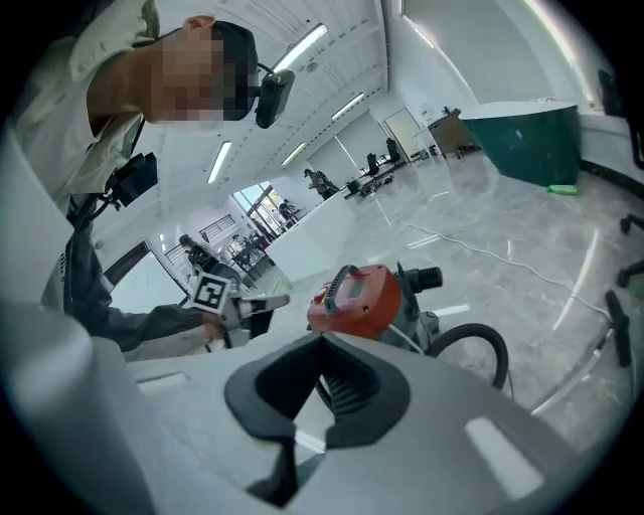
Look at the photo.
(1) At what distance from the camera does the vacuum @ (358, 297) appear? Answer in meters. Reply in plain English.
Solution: The depth is 0.32 m.
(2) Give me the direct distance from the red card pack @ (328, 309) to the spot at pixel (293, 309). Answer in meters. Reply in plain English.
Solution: This photo doesn't show any red card pack.
